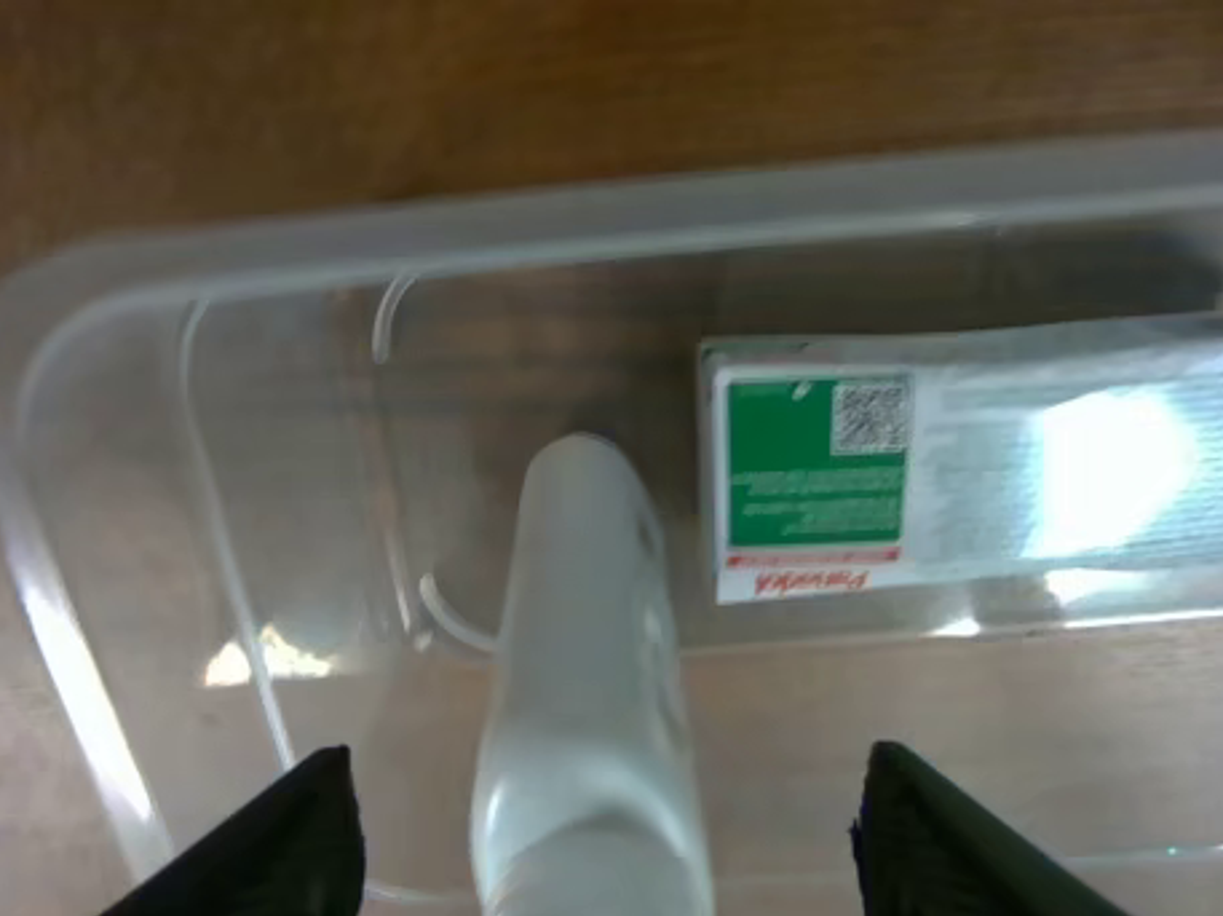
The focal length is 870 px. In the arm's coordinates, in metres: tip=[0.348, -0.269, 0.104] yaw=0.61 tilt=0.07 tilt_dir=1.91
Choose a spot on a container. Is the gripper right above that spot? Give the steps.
Container: pixel (260, 400)
Spot straight below the gripper: (608, 633)
Gap right in the picture ~ -0.078 m
Gap up in the picture ~ 0.011 m
Picture right, in the arm's axes = (cos(yaw), sin(yaw)) = (cos(0.61), sin(0.61)) = (0.820, 0.573)
Picture up, in the arm's axes = (-sin(yaw), cos(yaw)) = (-0.573, 0.820)
Move = gap right * picture right + gap up * picture up = -0.078 * (0.820, 0.573) + 0.011 * (-0.573, 0.820) = (-0.070, -0.036) m
New position = tip + move = (0.348, -0.269) + (-0.070, -0.036) = (0.278, -0.305) m
Distance to move = sqrt((-0.070)**2 + (-0.036)**2) = 0.079 m
Lined up (within 0.02 m)? 0.079 >= 0.02, so no
